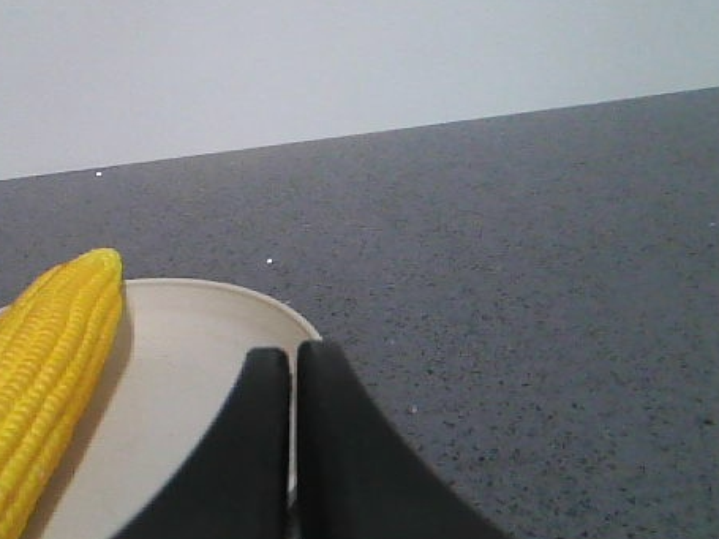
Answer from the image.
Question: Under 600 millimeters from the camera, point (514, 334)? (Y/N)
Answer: Y.

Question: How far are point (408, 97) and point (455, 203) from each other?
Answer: Around 187 millimeters.

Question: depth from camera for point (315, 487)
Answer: Around 85 millimeters.

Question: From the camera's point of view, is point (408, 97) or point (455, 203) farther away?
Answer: Point (408, 97).

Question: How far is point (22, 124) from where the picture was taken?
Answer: Around 601 millimeters.

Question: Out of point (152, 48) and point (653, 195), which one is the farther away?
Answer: Point (152, 48).

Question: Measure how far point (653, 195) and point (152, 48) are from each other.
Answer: Around 372 millimeters.

